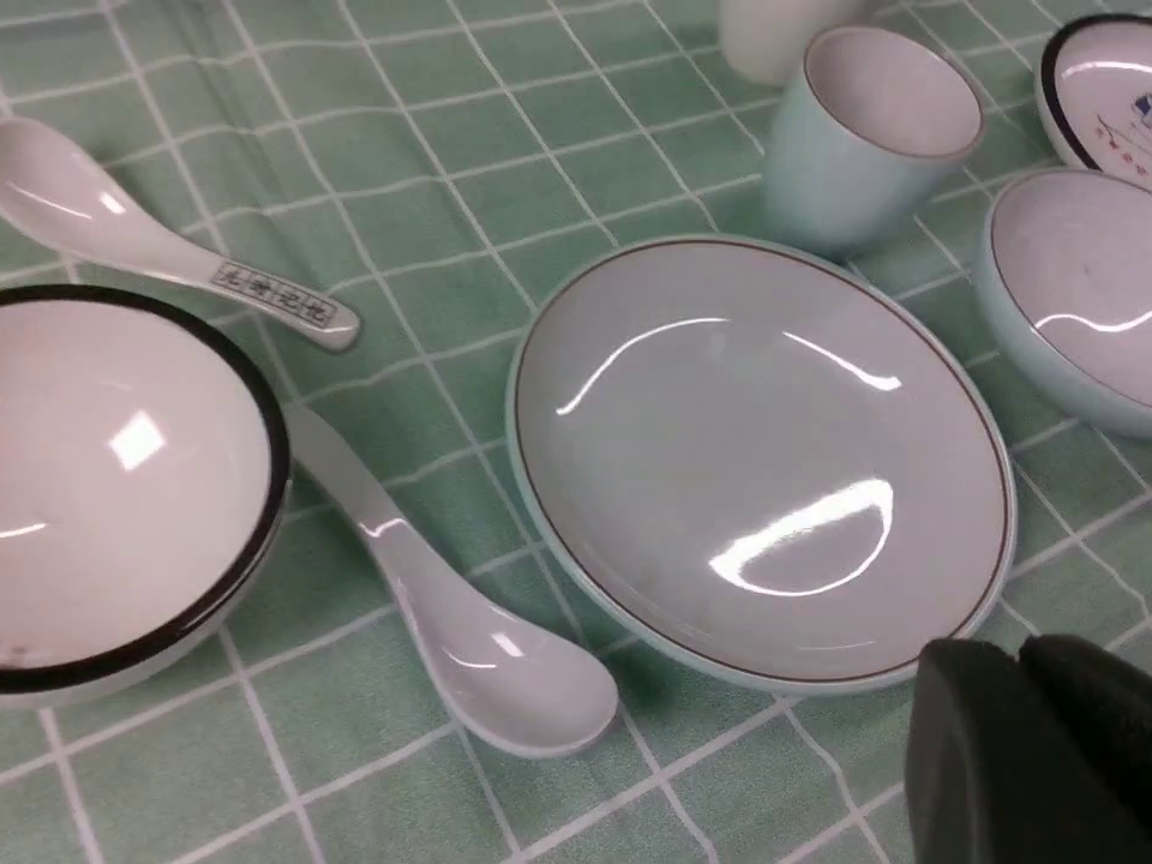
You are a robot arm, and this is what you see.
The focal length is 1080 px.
1. For someone facing the lens head-on, which arm, left or right, could reach the plate at <759, 454> without crossing their body?
left
2. Suppose the plate at <759, 454> gets flicked horizontally so it leaves the picture as soon as possible. Does it go left or right?
right
